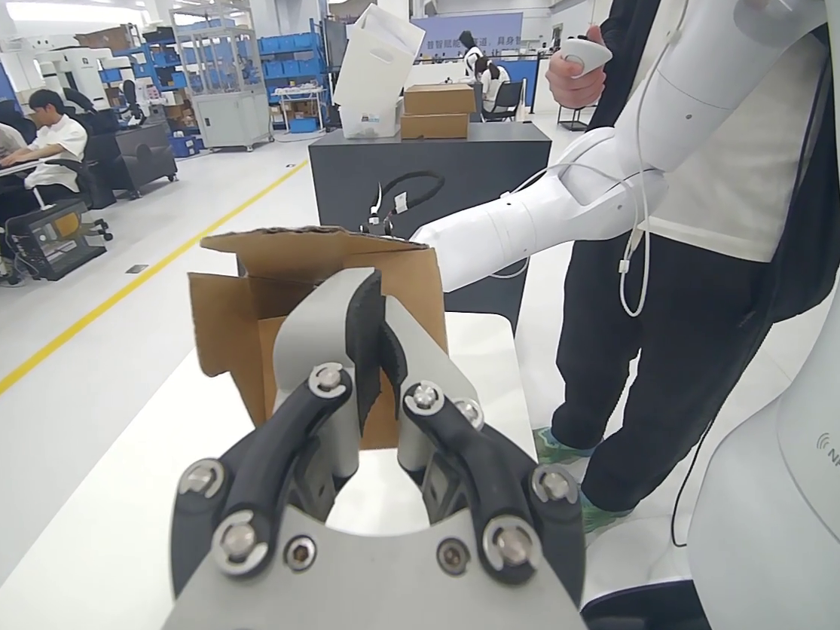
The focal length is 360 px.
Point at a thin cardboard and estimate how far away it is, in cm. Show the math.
Location: (453, 98)
Edge pixels: (404, 100), (474, 98)
Span in the image = sqrt((474 - 404)^2 + (100 - 98)^2) = 70 px
Real span: about 21.0 cm
Distance = focal length * real span / span in the image = 360 * 21.0 / 70 = 108.0 cm
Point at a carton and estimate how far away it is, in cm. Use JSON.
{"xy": [239, 313], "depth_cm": 14.9}
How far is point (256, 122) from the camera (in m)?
5.515
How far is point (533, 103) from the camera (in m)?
5.483
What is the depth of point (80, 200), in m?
2.561
